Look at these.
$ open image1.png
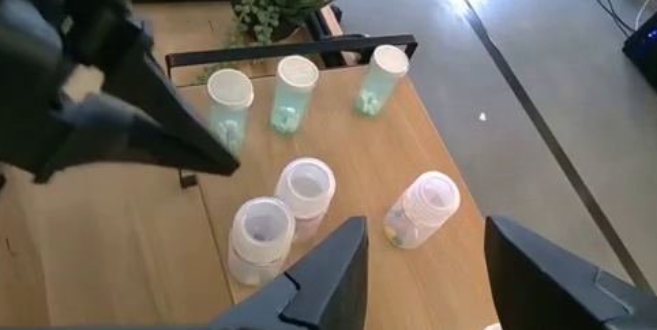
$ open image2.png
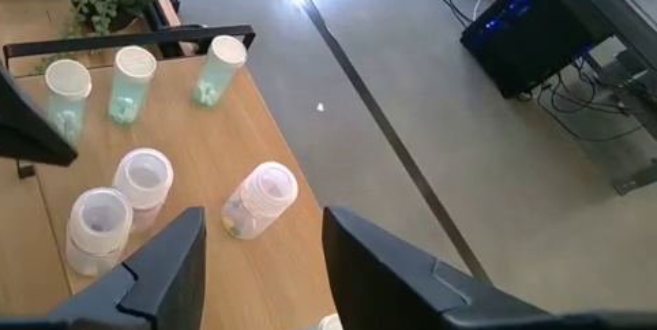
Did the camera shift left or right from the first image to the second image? right
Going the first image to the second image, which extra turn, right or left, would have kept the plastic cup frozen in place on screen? left
